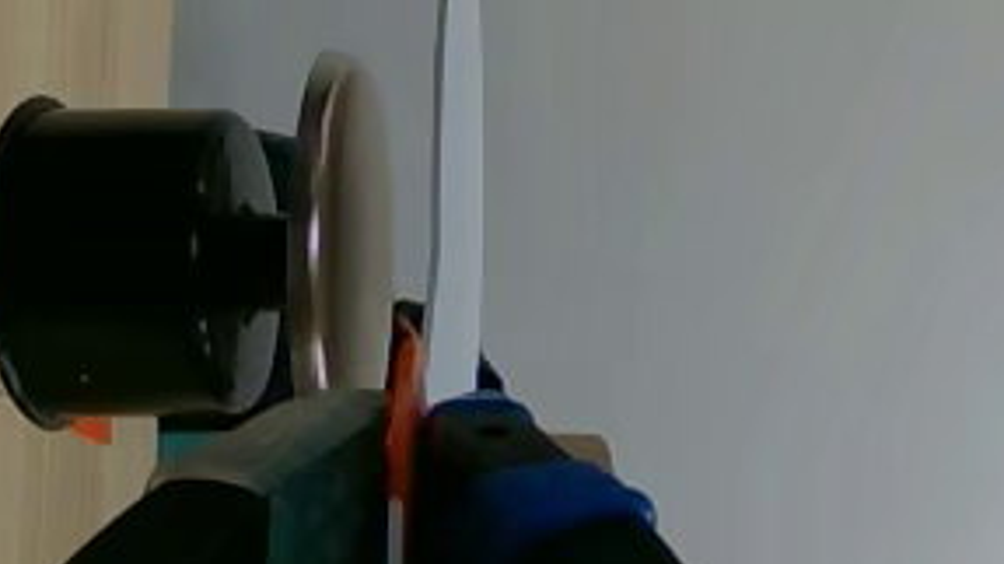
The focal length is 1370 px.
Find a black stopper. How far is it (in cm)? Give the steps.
Pixel: (134, 232)
Edges: (131, 113), (131, 411)
Apparent size = 411 − 113 = 298 px
True size ≈ 3.4 cm
Depth = focal length × true size ÷ apparent size = 1370 × 3.4 ÷ 298 = 15.6 cm
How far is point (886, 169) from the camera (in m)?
1.044
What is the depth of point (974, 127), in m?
1.023
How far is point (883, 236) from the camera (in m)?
1.075
